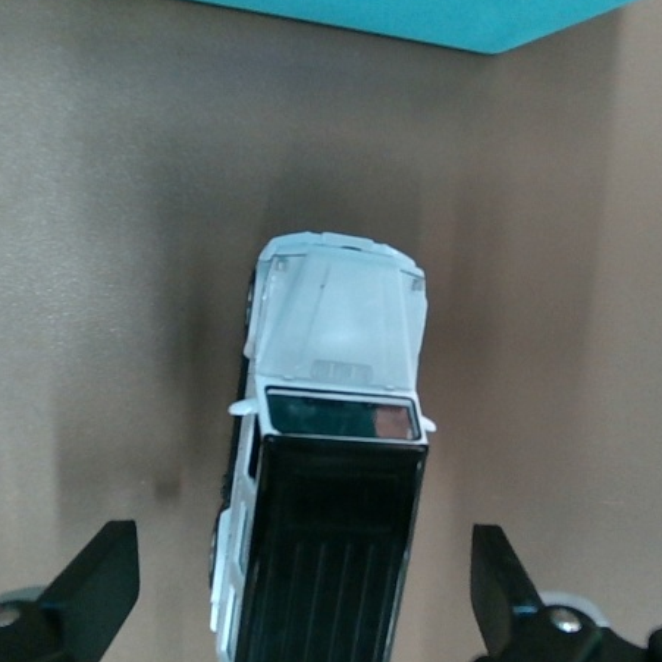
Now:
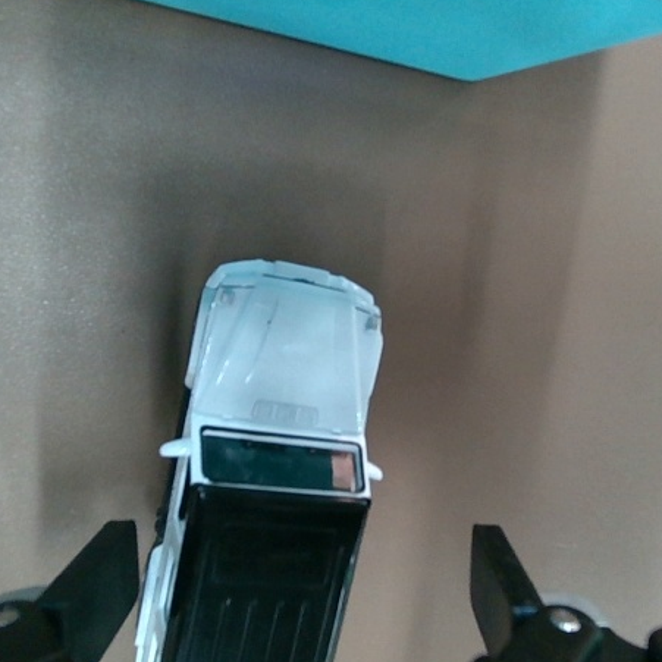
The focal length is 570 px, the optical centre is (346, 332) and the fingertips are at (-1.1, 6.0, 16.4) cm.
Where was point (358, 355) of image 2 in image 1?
[406, 316]
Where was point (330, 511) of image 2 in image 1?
[390, 457]
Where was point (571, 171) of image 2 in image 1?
[594, 136]
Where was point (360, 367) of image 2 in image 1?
[408, 327]
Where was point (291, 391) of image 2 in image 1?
[346, 350]
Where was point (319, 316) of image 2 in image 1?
[368, 279]
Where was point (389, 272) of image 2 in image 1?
[425, 252]
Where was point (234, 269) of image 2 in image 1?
[284, 241]
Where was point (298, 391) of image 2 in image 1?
[353, 350]
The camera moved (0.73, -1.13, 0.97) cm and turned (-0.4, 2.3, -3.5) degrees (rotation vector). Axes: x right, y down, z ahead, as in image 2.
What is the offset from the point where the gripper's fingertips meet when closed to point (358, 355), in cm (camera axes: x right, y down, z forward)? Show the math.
In image 1: (406, 316)
Lens distortion: small
Without the rotation = (406, 316) rotated by (0.4, -2.3, 3.5) degrees = (384, 315)
Parallax in y = 315 - 355 = -40 px
Pixels from centre = 315 - 332 = -17 px
Depth = (focal length * move down - pixels from centre * move ahead) / parallax = (570 * (-1.13) - (-17) * 0.97) / (-40) = (-644.1 - (-16.49)) / (-40) = -627.61 / (-40) = 15.7 cm
Right of the camera = (x - centre x) * depth / focal length = (358 - 346) * 15.7 / 570 = 0.3 cm
Down from the camera = (y - centre y) * depth / focal length = (355 - 332) * 15.7 / 570 = 0.6 cm
Offset = (right, down, depth) - fingertips = (0.3, 0.6, 15.7) - (-1.1, 6.0, 16.4) = (1.4, -5.4, -0.7) cm
Would closing now pinch that exact spot? no
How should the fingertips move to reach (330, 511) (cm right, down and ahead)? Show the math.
In image 1: (390, 457)
Lens distortion: small
Without the rotation = (390, 457) rotated by (0.4, -2.3, 3.5) degrees = (359, 454)
Parallax in y = 454 - 511 = -57 px
Pixels from centre = 454 - 332 = 122 px
Depth = (focal length * move down - pixels from centre * move ahead) / parallax = (570 * (-1.13) - 122 * 0.97) / (-57) = (-644.1 - 118.34) / (-57) = -762.44 / (-57) = 13.4 cm
Right of the camera = (x - centre x) * depth / focal length = (330 - 346) * 13.4 / 570 = -0.4 cm
Down from the camera = (y - centre y) * depth / focal length = (511 - 332) * 13.4 / 570 = 4.2 cm
Offset = (right, down, depth) - fingertips = (-0.4, 4.2, 13.4) - (-1.1, 6.0, 16.4) = (0.7, -1.8, -3.0) cm
Would closing now pinch that exact spot? no
